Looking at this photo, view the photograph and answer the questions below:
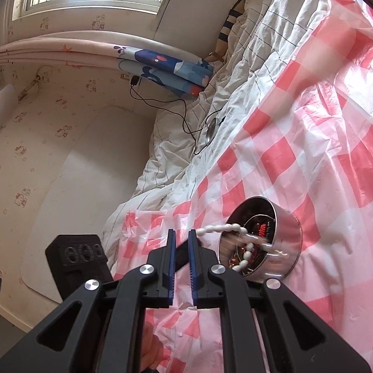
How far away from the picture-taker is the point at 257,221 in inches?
7.82

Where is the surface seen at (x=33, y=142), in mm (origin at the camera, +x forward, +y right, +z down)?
(815, -1005, -306)

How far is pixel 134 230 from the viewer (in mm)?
531

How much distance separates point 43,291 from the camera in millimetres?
552

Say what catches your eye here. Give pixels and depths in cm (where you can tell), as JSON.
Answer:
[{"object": "wall", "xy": [22, 160]}, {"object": "bracelet", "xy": [225, 228]}, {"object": "tin", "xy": [286, 229], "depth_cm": 14.9}]

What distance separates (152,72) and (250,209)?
2.614 ft

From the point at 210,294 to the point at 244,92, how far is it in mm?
505

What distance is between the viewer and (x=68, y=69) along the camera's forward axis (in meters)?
0.891

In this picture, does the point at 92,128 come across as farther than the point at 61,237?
Yes

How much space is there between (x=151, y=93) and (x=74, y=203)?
2.634ft

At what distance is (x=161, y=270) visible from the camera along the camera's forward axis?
78 mm

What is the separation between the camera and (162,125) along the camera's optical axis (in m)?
0.866

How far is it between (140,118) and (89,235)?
1.196m

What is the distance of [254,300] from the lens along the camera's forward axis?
2.35 inches

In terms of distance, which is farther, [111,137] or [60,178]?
[111,137]

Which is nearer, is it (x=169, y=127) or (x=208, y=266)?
(x=208, y=266)

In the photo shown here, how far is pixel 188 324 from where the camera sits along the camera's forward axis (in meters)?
0.266

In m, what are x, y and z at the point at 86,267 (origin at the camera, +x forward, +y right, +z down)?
(0.157, -0.109, 0.088)
